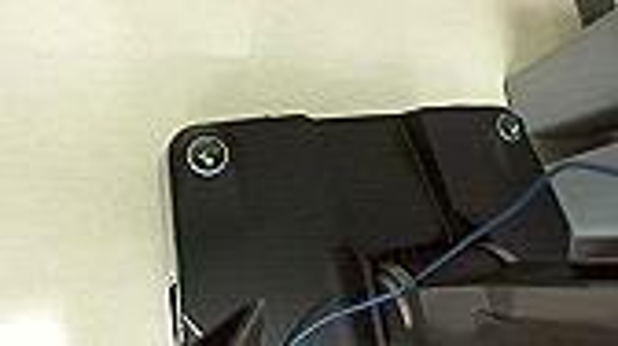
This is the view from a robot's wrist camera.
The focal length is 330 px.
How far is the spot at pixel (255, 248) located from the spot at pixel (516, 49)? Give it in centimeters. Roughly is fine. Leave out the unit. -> 113
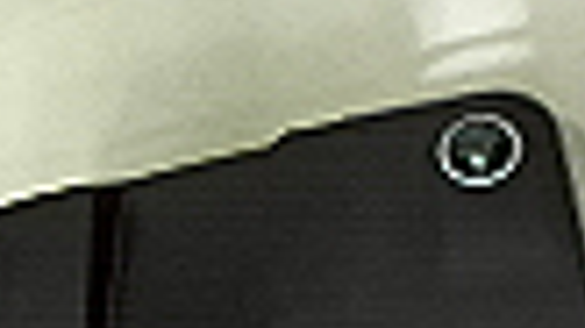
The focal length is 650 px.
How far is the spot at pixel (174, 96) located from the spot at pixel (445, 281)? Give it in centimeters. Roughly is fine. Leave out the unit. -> 58
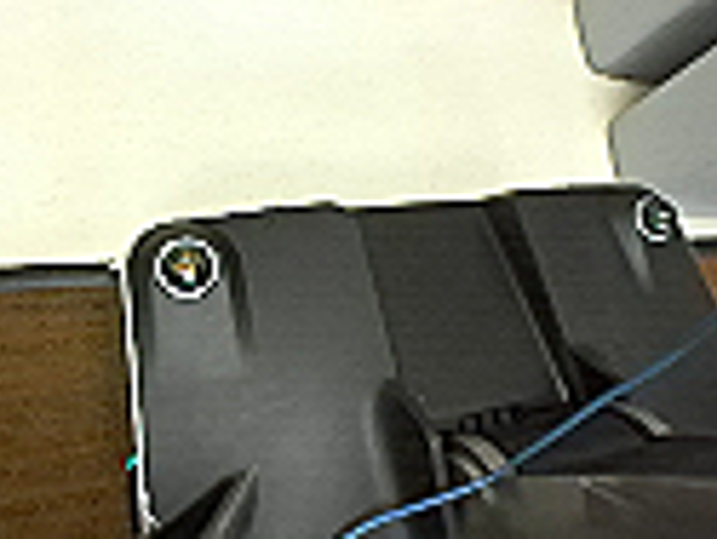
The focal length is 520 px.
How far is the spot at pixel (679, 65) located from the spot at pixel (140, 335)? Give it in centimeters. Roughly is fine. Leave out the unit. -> 117
